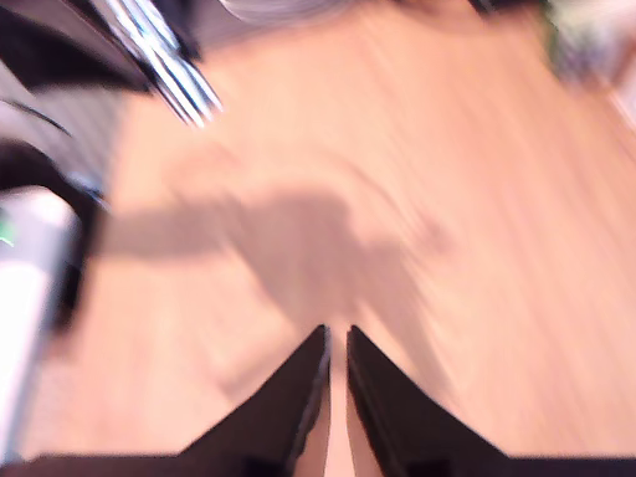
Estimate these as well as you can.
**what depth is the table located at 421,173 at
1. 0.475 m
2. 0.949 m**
1

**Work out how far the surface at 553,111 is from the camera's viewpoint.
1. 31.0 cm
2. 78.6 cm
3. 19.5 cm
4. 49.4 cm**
4

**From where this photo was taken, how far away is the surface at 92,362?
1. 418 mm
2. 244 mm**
1

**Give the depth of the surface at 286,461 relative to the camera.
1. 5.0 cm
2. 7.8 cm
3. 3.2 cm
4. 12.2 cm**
2

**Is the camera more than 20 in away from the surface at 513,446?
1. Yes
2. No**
2

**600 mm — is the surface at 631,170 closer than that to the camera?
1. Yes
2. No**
1

